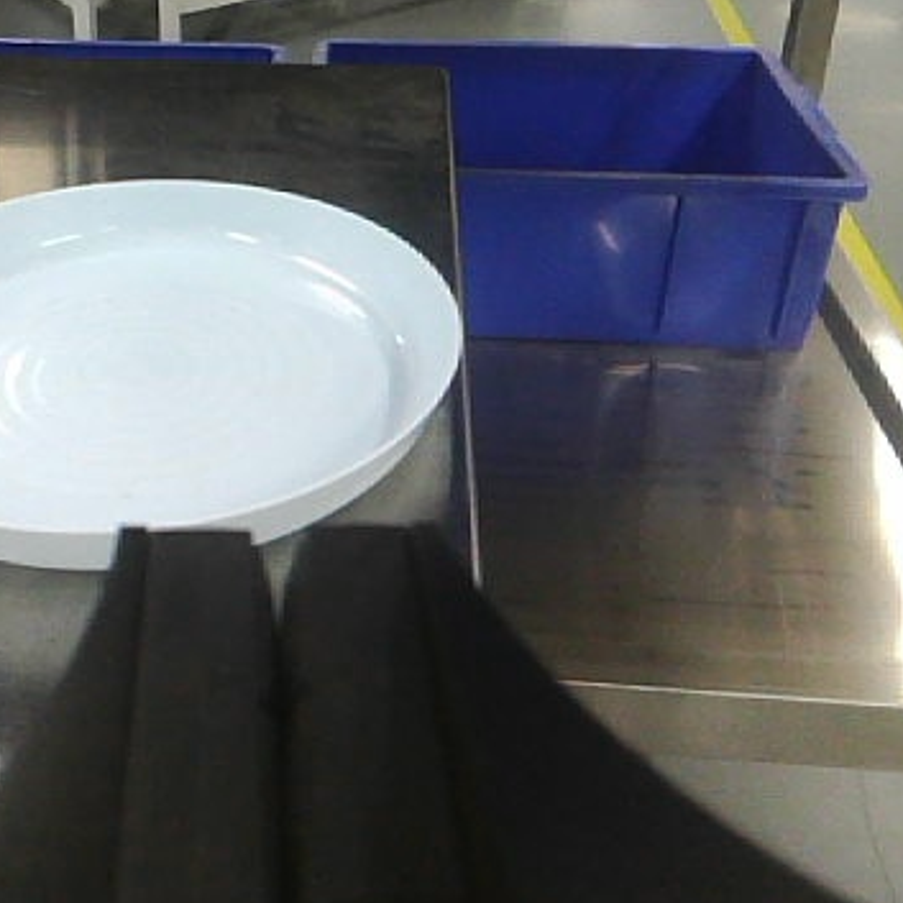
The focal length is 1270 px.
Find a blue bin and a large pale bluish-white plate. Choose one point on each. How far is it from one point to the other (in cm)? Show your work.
Blue bin: pixel (656, 193), depth ≈ 102.2 cm
Large pale bluish-white plate: pixel (62, 367), depth ≈ 36.9 cm
Offset in the image plane ≈ 38.1 cm
Depth offset = 102.2 − 36.9 = 65.3 cm
Straight-line distance = √(offset in the image plane² + depth offset²) = √(38.1² + 65.3²) = 75.6 cm
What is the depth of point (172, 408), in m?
0.350
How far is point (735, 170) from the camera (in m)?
1.200
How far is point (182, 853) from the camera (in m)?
0.074
